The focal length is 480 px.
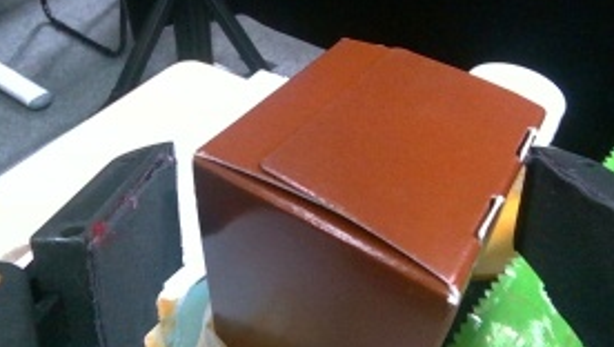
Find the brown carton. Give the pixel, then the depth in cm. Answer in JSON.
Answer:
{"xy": [357, 227], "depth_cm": 9.0}

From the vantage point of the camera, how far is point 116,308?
7.5cm

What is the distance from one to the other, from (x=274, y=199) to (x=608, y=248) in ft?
0.19

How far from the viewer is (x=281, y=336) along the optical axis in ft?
0.37

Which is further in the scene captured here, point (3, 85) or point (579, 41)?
point (3, 85)

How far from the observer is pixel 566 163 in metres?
0.09

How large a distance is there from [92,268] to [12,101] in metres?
1.48

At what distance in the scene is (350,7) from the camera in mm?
1170

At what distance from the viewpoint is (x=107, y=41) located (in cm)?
155.2

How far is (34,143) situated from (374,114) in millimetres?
1298

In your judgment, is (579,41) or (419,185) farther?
(579,41)

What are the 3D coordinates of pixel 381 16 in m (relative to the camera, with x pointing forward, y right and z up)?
(1.144, 0.178, 0.375)

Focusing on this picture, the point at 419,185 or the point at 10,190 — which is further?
the point at 10,190

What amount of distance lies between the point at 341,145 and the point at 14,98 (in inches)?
57.68

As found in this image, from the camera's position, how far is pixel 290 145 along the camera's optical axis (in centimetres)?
10.3

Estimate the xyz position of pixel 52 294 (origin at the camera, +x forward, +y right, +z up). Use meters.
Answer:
(0.069, -0.036, -0.017)

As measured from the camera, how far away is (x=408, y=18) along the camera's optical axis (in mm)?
1111

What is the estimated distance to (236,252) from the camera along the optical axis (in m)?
0.09
